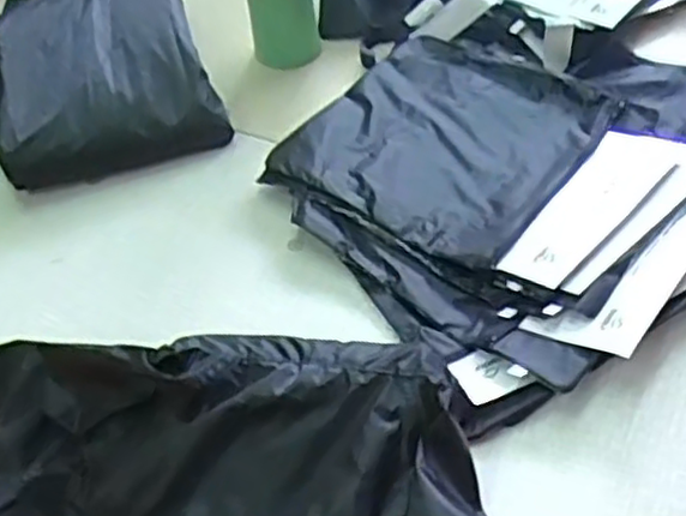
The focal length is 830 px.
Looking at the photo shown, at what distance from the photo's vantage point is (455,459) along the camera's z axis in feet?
1.74

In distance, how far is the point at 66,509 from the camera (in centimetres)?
55.2

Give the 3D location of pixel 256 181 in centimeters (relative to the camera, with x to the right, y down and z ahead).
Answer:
(-7.9, -6.9, 78.5)

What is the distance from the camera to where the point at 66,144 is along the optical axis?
796 millimetres

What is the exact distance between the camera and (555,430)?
581 mm

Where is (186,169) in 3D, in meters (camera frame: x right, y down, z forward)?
(-0.149, -0.084, 0.822)

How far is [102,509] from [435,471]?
0.725ft

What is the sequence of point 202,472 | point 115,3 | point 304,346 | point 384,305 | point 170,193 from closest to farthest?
point 202,472
point 304,346
point 384,305
point 170,193
point 115,3

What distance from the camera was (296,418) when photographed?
1.812 feet

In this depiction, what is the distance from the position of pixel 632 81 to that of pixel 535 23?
0.386 ft

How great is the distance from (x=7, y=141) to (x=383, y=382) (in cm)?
45.5

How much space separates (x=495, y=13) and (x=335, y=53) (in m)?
0.18

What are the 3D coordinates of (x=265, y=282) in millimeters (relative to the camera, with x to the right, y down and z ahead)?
(-66, 22, 724)

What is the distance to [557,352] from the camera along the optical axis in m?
0.60

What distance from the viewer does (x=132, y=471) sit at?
0.56m

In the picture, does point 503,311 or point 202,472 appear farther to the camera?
point 503,311

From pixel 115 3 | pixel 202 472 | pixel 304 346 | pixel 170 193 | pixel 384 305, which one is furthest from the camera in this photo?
pixel 115 3

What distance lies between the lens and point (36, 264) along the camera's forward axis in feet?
2.49

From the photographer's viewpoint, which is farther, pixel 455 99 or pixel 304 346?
pixel 455 99

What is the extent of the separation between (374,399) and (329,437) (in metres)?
0.04

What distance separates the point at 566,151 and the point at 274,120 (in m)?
0.31

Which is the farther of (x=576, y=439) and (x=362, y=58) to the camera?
(x=362, y=58)

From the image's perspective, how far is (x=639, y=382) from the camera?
1.932 ft
